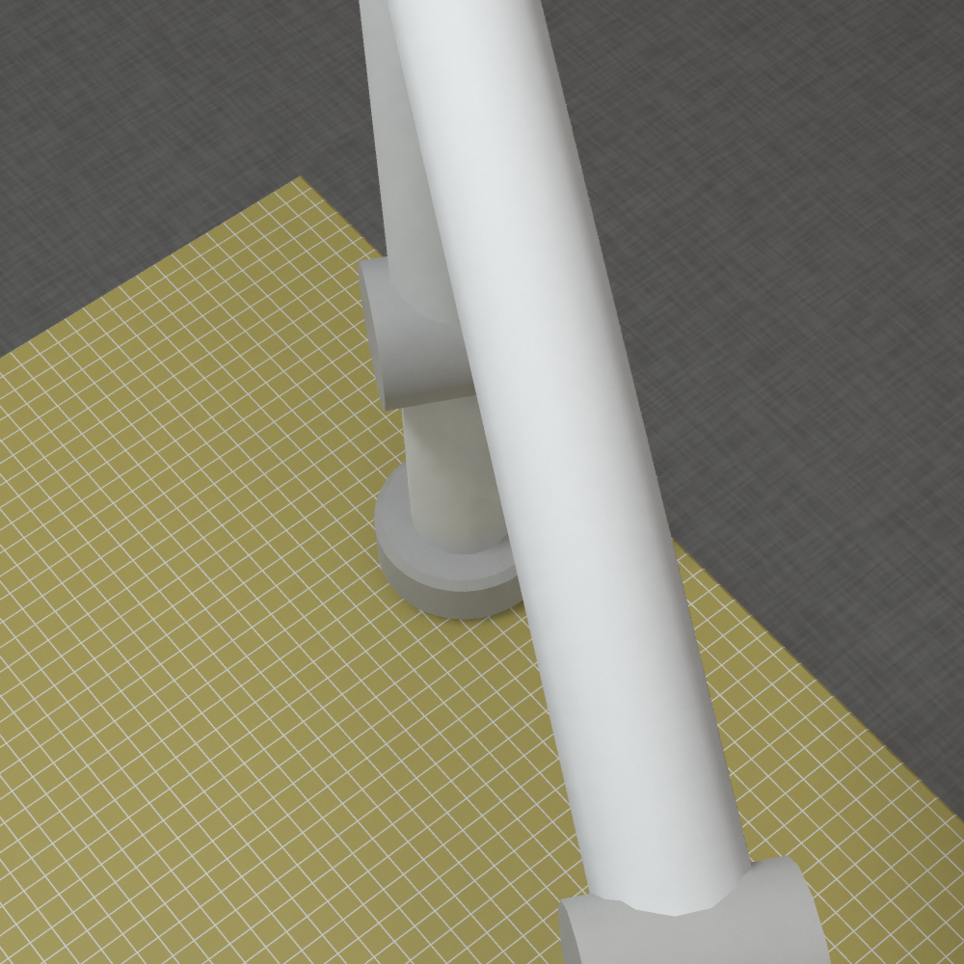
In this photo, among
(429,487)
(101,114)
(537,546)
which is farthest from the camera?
(101,114)

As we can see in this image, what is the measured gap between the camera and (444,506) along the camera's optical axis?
1.123m

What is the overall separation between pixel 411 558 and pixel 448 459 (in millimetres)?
86

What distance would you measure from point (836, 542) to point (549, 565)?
1403mm

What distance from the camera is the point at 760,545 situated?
83.39 inches

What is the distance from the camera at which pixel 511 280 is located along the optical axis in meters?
0.765

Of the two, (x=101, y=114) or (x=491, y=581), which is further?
(x=101, y=114)

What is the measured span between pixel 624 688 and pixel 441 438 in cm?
35.7

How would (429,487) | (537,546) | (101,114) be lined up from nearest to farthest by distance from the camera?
(537,546), (429,487), (101,114)

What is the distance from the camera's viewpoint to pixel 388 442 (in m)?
1.238

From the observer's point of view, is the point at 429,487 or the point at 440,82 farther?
the point at 429,487

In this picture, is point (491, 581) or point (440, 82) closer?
point (440, 82)

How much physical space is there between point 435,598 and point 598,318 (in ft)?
1.354

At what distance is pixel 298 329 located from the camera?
128.2 cm

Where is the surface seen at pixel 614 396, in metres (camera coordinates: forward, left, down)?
(0.760, -0.043, -0.028)

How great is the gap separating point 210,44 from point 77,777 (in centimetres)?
148.5

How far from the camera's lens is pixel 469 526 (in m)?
1.136

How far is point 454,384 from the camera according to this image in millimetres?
1023

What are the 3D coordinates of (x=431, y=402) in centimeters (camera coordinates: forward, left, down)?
(103.6, 2.3, -3.5)

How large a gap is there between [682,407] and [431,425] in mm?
1157

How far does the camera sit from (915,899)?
1087mm

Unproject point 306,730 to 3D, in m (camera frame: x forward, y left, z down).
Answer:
(1.144, 0.086, 0.122)

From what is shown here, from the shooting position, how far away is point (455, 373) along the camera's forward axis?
1.019 meters
